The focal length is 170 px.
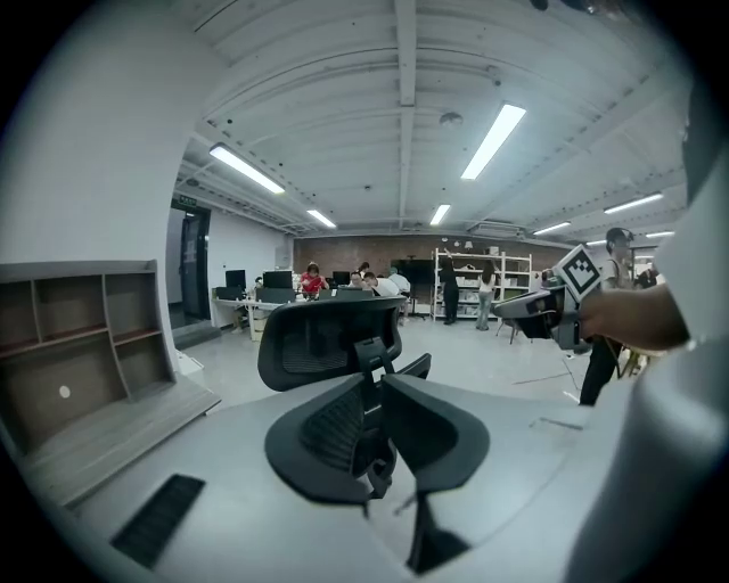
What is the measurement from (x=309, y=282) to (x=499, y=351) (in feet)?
11.639

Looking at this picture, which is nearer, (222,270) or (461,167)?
(461,167)

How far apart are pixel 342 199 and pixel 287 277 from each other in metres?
2.176

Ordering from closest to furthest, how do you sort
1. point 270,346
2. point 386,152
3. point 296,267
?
point 270,346 → point 386,152 → point 296,267

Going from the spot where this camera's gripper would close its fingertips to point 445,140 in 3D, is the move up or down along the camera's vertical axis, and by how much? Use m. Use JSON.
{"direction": "up", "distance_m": 1.920}

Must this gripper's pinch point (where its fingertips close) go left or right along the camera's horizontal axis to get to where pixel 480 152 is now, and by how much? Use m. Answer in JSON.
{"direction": "right", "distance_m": 1.144}

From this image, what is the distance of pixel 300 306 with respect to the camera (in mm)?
285

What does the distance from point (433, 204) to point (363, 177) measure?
179.9 centimetres

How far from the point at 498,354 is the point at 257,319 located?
14.289ft

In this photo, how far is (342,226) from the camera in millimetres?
5021

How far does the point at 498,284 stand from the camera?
4.181 meters

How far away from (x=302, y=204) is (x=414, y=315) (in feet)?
13.007

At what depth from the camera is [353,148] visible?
1930 millimetres

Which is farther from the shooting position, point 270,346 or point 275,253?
point 275,253

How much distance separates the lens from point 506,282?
13.670 feet

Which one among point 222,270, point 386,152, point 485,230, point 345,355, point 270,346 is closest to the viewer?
point 270,346

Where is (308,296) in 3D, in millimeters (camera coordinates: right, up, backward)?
(-971, -91, -2752)

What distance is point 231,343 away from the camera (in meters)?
2.690

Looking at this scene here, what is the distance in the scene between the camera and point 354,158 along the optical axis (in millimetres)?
2162

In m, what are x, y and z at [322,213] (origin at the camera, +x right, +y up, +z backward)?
(-0.993, 1.755, -3.622)

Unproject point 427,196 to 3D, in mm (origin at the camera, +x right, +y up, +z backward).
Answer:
(1261, 1975, -3209)

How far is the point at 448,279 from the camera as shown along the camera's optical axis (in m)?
4.147

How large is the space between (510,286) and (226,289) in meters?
7.212

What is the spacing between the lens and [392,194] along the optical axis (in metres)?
3.254

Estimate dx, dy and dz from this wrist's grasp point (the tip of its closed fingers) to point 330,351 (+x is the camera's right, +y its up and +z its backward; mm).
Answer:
(-78, -63, -208)

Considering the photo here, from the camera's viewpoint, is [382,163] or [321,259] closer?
[382,163]

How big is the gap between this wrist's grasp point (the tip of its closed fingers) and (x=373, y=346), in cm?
20.4
